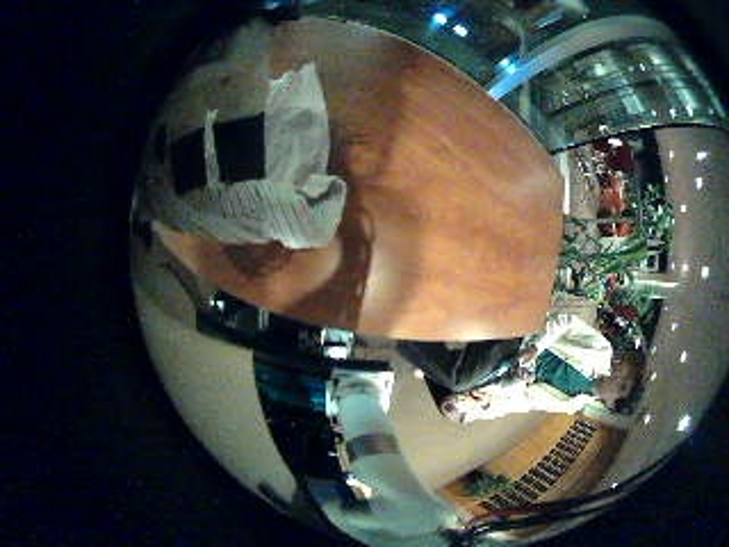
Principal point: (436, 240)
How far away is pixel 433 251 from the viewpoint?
0.966 feet

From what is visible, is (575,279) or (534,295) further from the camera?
(575,279)

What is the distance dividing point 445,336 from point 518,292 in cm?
22.9

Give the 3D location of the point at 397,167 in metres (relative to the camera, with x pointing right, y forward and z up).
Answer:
(-0.064, 0.262, 0.119)

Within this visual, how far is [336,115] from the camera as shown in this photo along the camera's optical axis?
20.9 centimetres

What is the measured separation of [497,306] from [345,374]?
1.191ft

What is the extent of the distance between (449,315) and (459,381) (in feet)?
1.63

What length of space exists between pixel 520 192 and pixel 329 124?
1.459 feet

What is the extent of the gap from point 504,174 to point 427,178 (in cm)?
21.4

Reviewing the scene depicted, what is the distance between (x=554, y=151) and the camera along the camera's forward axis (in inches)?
39.04

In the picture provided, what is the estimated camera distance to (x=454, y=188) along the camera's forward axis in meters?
0.31

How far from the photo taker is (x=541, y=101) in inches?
44.34

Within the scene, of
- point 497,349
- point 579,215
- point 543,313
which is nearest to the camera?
point 543,313

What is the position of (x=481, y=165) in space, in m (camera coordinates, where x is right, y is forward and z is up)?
(0.098, 0.349, 0.165)

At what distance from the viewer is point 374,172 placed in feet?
0.80

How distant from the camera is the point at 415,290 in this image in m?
0.28

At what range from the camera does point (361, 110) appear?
0.23 m

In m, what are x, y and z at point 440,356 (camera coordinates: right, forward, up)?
(0.017, 0.666, -0.512)

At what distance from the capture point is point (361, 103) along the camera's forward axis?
22.6cm

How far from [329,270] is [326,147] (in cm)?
17.2

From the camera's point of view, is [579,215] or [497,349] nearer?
[497,349]

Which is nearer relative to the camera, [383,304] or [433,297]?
[383,304]

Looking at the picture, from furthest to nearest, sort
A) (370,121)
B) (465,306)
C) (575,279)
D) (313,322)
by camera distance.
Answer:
1. (575,279)
2. (465,306)
3. (370,121)
4. (313,322)
